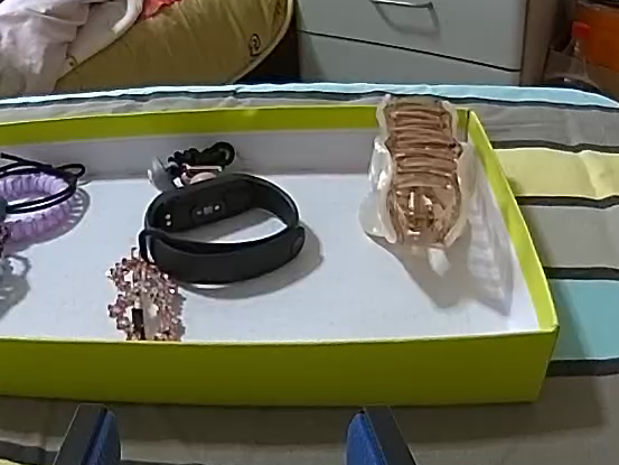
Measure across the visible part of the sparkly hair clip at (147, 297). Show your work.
Actual size: about 2.7 cm
Endpoints: (113, 297), (183, 297)
Size in the image = 183 - 113 = 70 px
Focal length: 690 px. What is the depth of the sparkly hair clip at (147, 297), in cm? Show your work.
Distance from the camera = focal length * actual size / size in the image = 690 * 2.7 / 70 = 26.6 cm
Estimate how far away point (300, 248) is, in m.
0.28
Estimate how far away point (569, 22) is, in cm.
105.7
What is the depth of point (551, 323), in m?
0.20
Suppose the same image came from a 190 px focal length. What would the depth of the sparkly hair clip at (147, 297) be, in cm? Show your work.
Distance from the camera = focal length * actual size / size in the image = 190 * 2.7 / 70 = 7.3 cm
